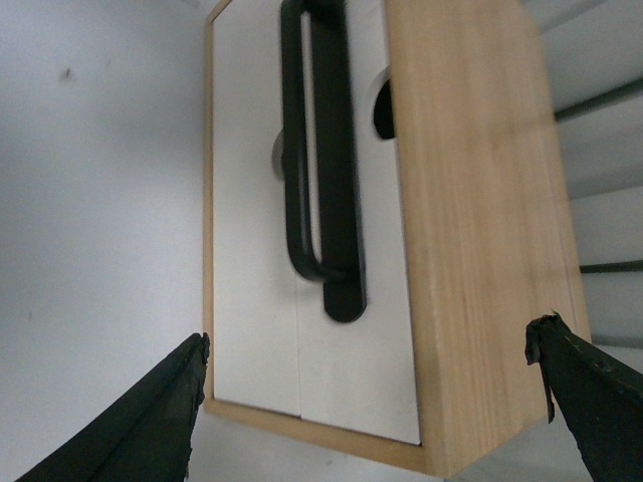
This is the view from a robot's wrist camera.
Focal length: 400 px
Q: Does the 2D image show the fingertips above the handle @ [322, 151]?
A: No.
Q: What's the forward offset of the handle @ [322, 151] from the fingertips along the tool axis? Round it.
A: The handle @ [322, 151] is 5 in ahead.
